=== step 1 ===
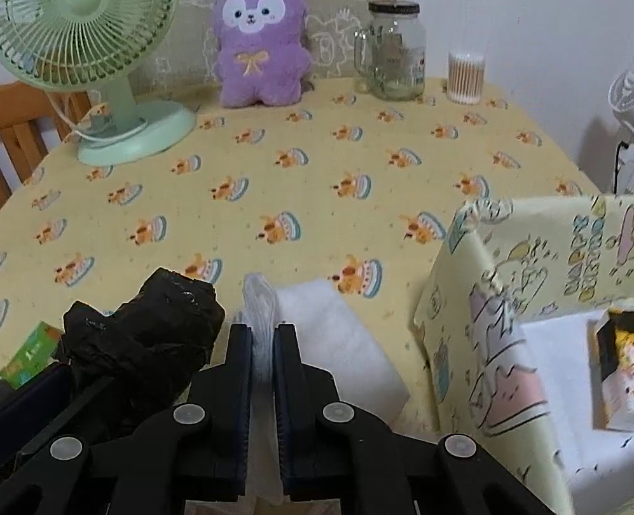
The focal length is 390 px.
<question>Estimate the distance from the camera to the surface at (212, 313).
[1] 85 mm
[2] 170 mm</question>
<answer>2</answer>
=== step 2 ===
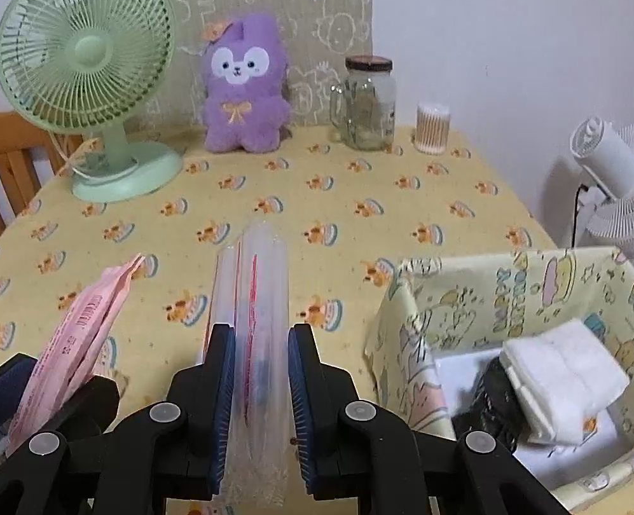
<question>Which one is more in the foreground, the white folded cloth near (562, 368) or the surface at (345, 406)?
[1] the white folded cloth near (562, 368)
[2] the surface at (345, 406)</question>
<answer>2</answer>
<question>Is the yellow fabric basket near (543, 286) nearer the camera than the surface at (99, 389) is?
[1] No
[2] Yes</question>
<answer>1</answer>
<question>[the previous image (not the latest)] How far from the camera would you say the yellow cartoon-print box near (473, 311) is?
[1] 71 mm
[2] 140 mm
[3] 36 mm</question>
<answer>2</answer>
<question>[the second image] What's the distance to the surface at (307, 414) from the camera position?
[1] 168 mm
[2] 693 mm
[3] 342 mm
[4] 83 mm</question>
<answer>4</answer>
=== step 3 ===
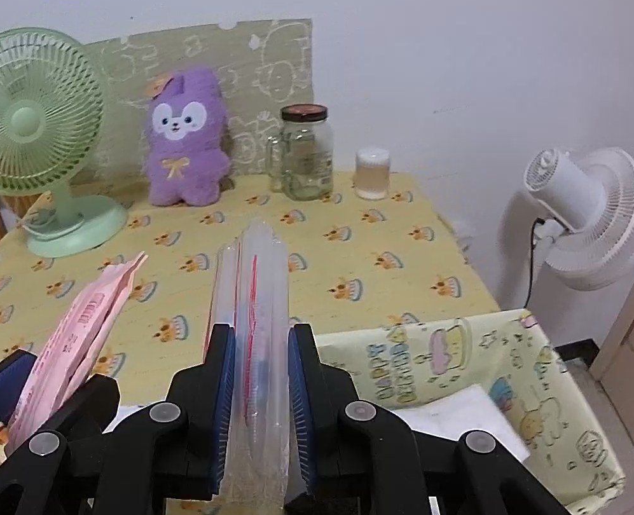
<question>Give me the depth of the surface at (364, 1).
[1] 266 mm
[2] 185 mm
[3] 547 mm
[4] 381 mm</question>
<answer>3</answer>
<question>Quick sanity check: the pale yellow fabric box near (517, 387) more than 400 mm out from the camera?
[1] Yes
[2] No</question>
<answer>2</answer>
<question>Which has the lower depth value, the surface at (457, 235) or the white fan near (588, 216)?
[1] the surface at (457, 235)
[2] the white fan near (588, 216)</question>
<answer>2</answer>
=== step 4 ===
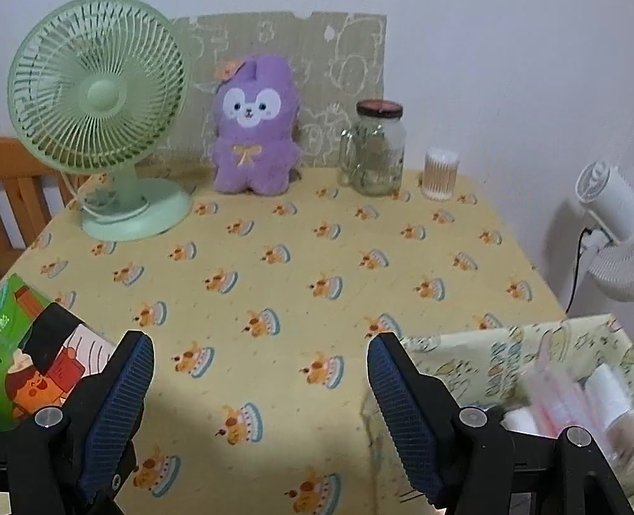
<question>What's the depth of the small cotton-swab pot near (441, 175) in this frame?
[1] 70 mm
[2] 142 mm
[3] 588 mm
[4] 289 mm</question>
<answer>3</answer>
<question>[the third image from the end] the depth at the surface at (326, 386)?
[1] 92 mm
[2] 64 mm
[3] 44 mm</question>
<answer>1</answer>
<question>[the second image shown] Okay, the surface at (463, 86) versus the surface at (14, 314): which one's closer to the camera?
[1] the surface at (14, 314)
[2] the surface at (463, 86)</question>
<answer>1</answer>
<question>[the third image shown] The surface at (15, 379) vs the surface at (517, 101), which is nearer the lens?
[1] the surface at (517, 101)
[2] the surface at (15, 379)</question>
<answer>2</answer>
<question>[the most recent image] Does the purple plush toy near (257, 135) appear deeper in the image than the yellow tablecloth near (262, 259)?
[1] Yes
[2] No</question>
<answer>1</answer>
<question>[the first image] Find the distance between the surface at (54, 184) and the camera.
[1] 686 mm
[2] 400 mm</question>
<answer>2</answer>
